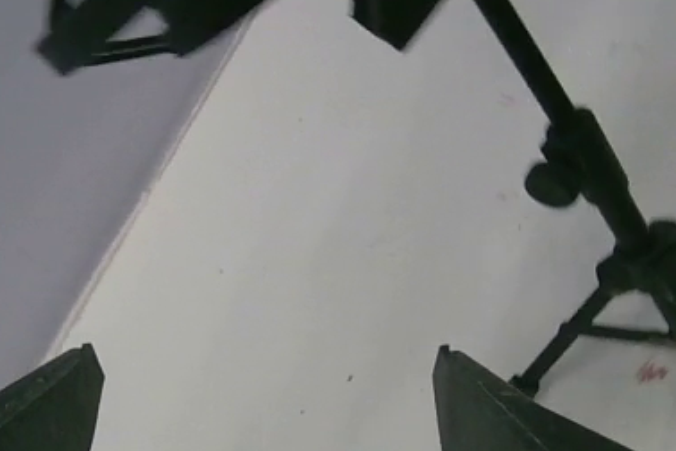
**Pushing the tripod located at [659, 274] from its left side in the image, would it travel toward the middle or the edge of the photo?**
The edge.

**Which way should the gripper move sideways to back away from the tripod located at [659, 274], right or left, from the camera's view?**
Left.

